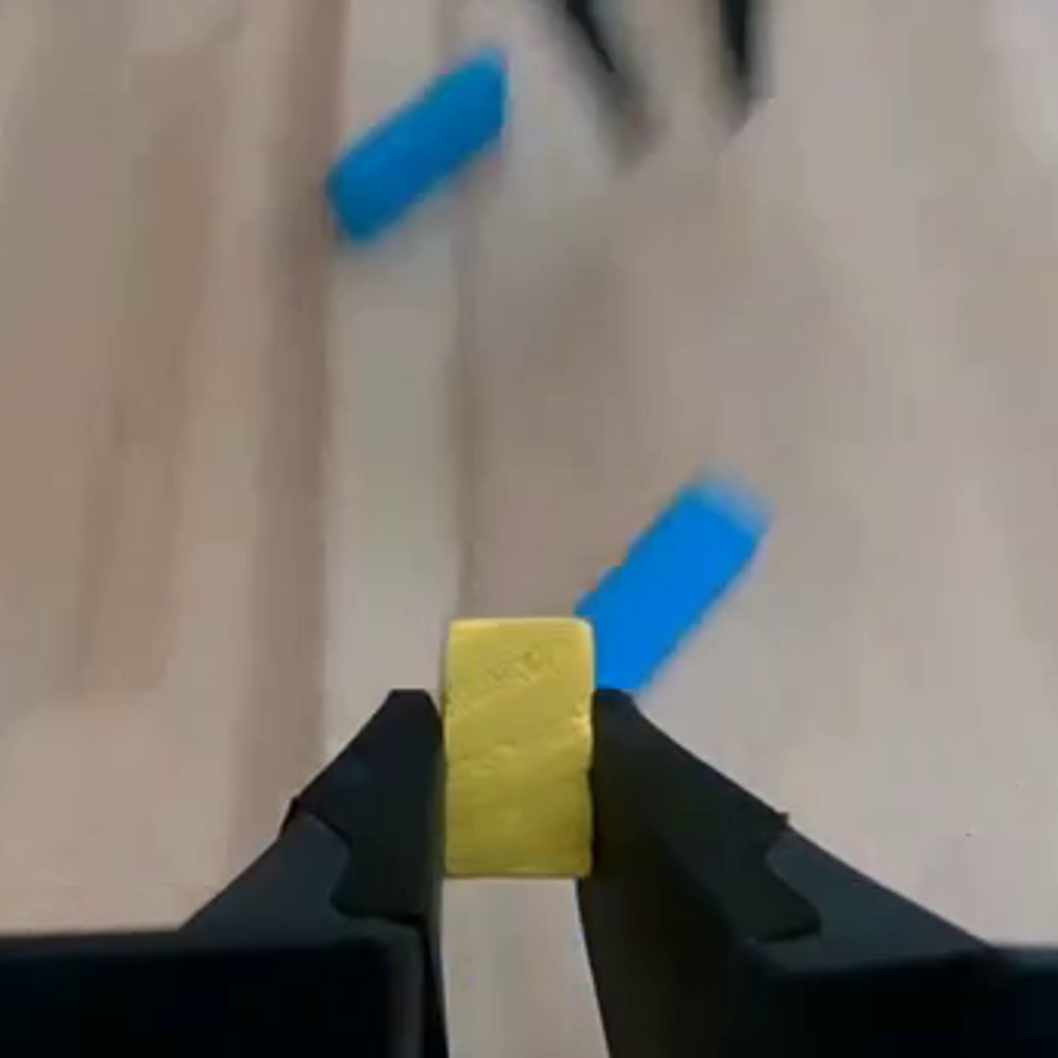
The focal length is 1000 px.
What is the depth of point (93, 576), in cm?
30.3
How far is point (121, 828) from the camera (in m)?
0.27
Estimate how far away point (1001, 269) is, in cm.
30.7
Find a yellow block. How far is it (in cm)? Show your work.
Position in the image: (518, 659)
Opposite edges: (518, 619), (518, 875)
Size in pixels = 875 − 619 = 256 px
Real size ≈ 2.5 cm
Distance from the camera = focal length × real size ÷ size in pixels = 1000 × 2.5 ÷ 256 = 9.8 cm
